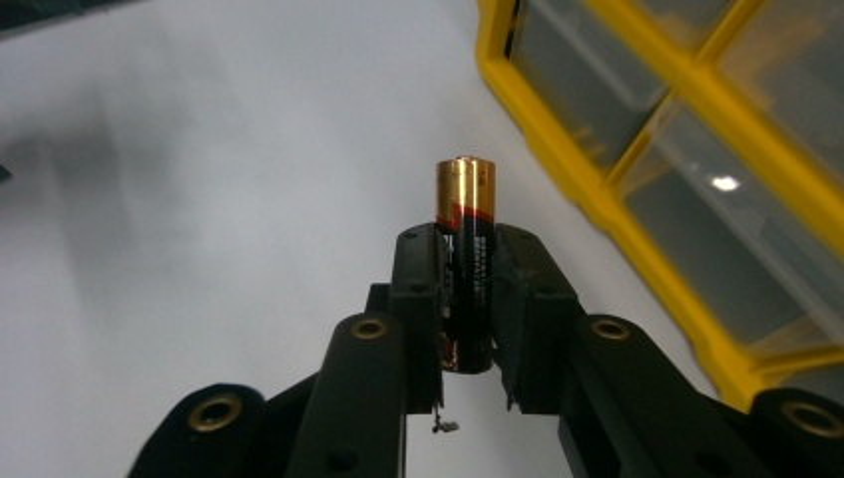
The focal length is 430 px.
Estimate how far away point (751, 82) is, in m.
0.16
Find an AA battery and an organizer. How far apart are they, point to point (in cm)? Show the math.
AA battery: pixel (464, 174), depth: about 9.6 cm
Organizer: pixel (671, 98), depth: about 18.6 cm
Offset in the image plane: about 10.9 cm
Depth offset = 18.6 - 9.6 = 9.0 cm
Total distance = sqrt(offset in the image plane^2 + depth offset^2) = sqrt(10.9^2 + 9.0^2) = 14.1 cm
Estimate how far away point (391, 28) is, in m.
0.35
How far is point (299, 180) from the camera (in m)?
0.29
